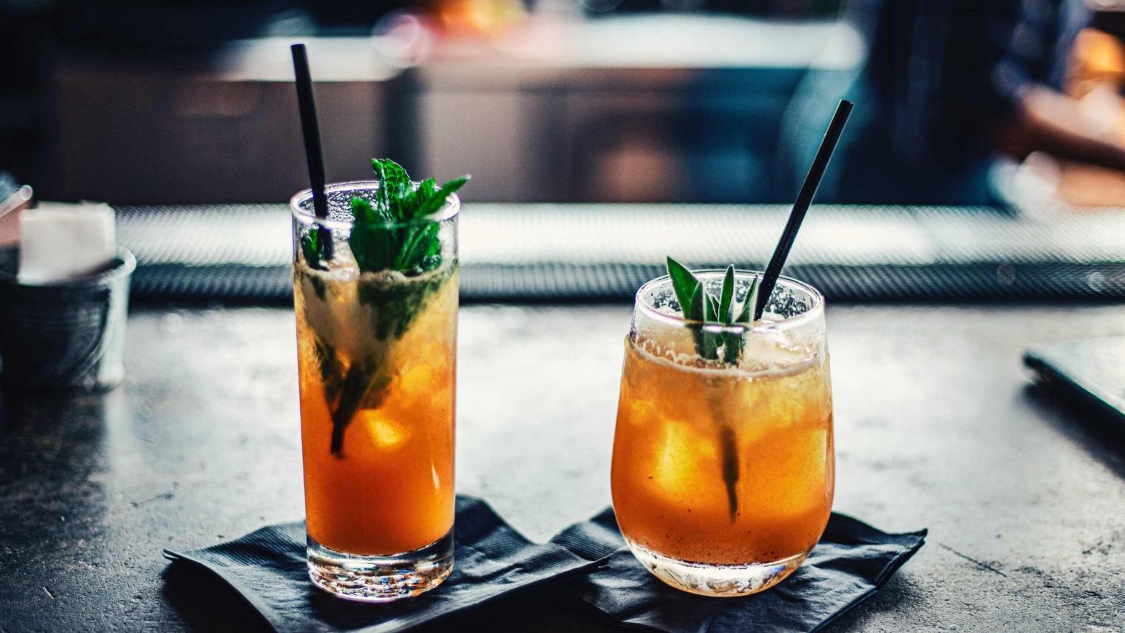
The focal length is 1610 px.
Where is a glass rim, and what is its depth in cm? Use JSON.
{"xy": [732, 329], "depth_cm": 57.4}
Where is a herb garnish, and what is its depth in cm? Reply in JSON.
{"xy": [386, 301], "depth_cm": 57.3}
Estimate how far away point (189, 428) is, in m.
0.764
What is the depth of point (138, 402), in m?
0.792
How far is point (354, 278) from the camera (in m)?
0.570
